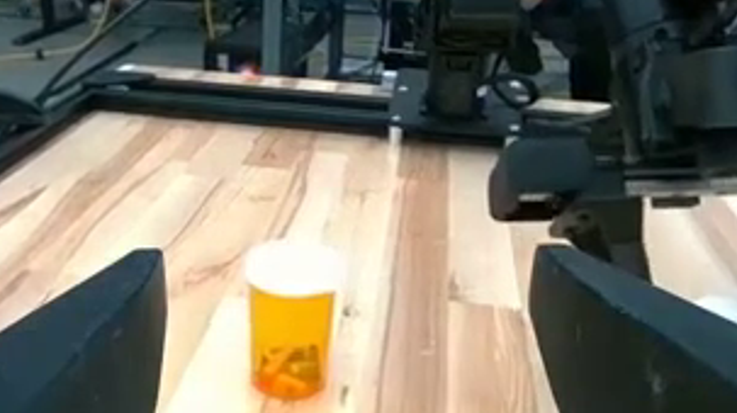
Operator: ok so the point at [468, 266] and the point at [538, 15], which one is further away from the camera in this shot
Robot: point at [538, 15]
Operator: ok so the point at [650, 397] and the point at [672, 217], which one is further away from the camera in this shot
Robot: point at [672, 217]
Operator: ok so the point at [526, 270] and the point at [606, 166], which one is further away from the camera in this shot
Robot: point at [526, 270]
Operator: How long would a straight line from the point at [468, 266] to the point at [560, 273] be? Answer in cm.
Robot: 44.0
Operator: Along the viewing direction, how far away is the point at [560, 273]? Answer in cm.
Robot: 10.2
